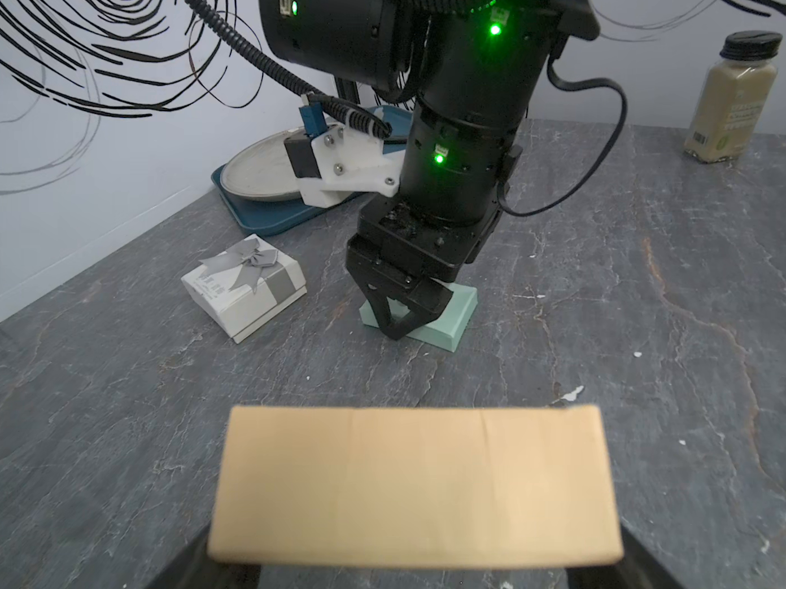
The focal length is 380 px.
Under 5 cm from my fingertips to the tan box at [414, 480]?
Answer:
yes
